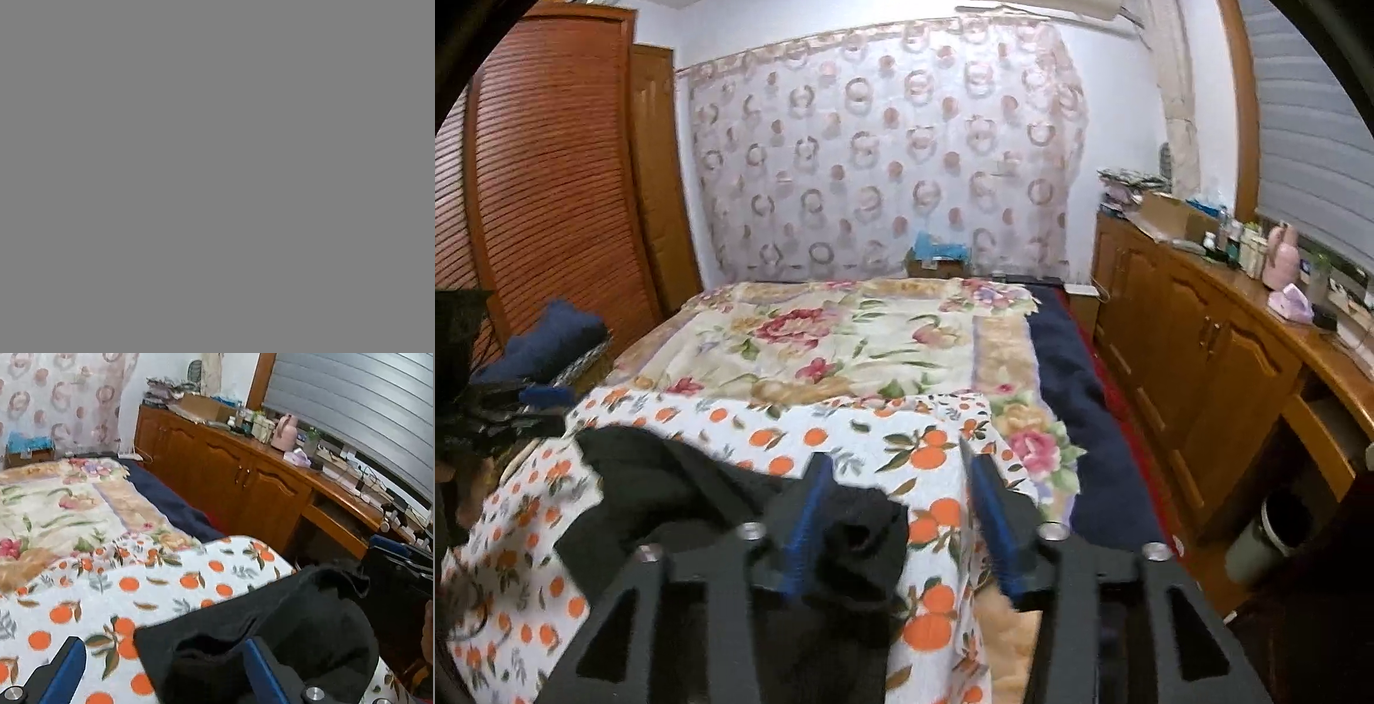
farther-by the spot at <95, 354> vs the orange-print sheet at <95, 613> (m) = 1.13
farther-by the spot at <201, 494> vs the spot at <336, 512> (m) = 0.46
farther-by the spot at <197, 448> vs the spot at <176, 587> (m) = 1.29
farther-by the spot at <162, 418> vs the floral quilt at <9, 520> (m) = 1.05
lens-to-spot at <247, 524> distance (m) = 1.42
measured distance the orange-print sheet at <95, 613> to the floral quilt at <9, 520> (m) = 0.68
